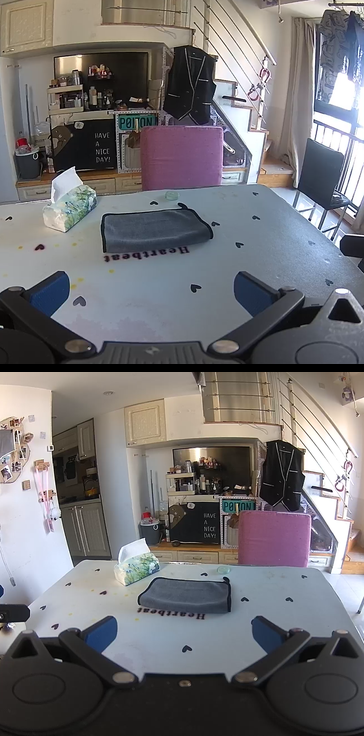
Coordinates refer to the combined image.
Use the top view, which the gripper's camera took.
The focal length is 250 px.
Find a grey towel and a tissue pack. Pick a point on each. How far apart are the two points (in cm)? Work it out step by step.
Grey towel: at (154, 230), depth ≈ 70.3 cm
Tissue pack: at (69, 206), depth ≈ 69.1 cm
Gap across the image ≈ 25.4 cm
Depth gap = 70.3 - 69.1 = 1.2 cm
Straight-line distance = √(gap across the image² + depth gap²) = √(25.4² + 1.2²) = 25.4 cm
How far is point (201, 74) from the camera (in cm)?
189.9
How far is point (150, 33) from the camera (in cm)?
165.6
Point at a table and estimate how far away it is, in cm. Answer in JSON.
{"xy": [269, 255], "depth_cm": 62.2}
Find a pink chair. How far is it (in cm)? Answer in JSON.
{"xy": [182, 157], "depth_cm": 208.3}
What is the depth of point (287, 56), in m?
2.32
